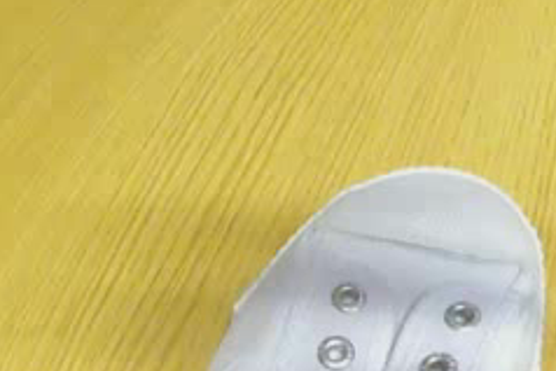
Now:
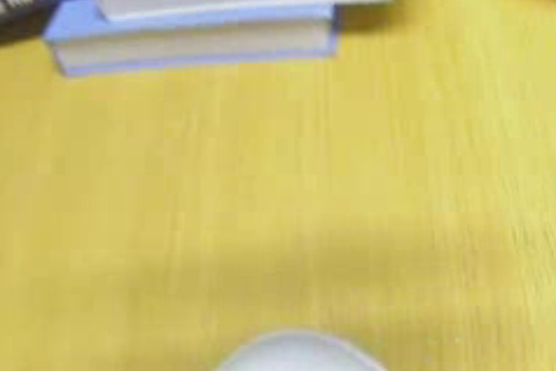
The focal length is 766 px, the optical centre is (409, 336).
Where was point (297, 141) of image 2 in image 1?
out of view
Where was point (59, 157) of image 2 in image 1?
[446, 32]
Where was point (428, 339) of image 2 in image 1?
out of view
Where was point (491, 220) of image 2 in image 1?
out of view
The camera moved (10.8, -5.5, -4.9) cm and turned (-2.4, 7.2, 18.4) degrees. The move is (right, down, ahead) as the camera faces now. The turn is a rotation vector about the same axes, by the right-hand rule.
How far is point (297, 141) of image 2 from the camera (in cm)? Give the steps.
Same point in image 1: out of view, so can't triangulate
Depth ≈ 35.7 cm
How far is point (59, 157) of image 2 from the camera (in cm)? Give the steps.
Same point in image 1: (446, 32)
Lens distortion: too large to triangulate
Depth ≈ 36.4 cm
